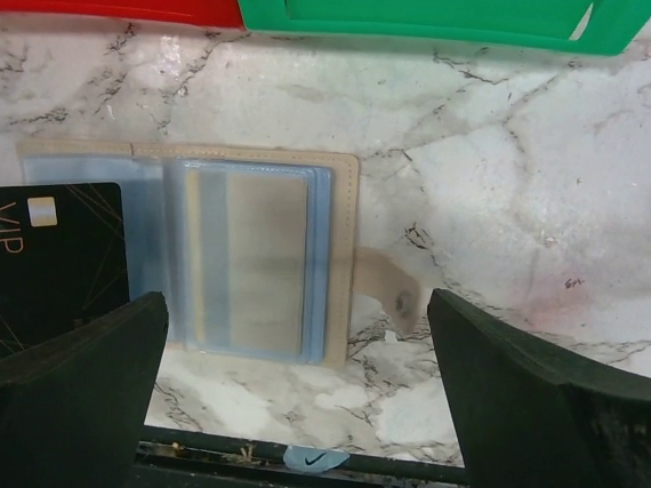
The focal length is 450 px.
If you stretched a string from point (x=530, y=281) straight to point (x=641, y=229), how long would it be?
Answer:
4.7 cm.
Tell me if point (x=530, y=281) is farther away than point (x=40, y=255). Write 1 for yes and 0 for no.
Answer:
1
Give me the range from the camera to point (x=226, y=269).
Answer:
20.7 cm.
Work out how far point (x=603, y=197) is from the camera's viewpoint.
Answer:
18.2 cm.
